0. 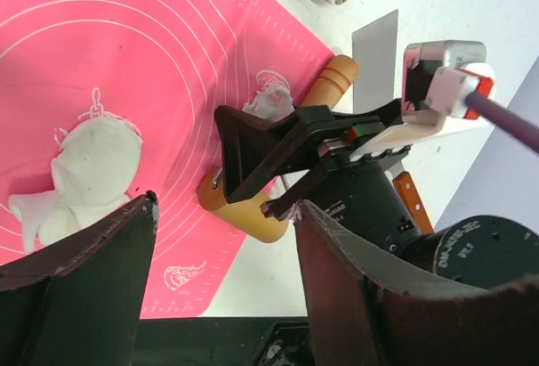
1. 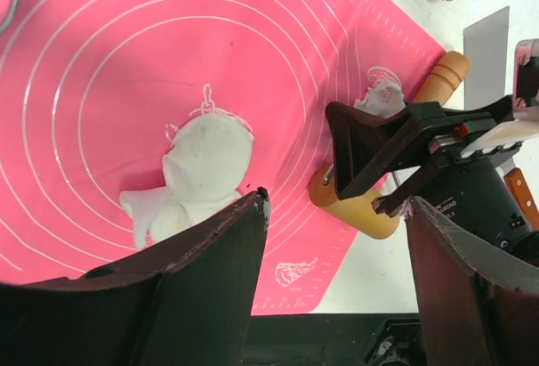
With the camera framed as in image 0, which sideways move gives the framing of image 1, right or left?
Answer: left
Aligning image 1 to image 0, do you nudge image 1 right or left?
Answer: left
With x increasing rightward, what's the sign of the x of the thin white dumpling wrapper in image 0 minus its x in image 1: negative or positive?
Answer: negative
